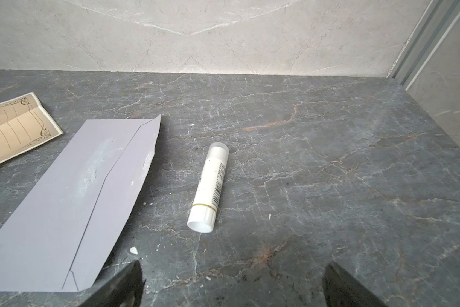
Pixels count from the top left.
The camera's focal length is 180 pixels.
Would a small rightward shift of the gripper, as seen by the wrist camera, take it toward or away from the envelope?
Answer:
away from
From the camera's perspective, if the gripper moves sideways to knock the envelope aside, is the gripper side closest to the envelope its left or right?
Answer:
left
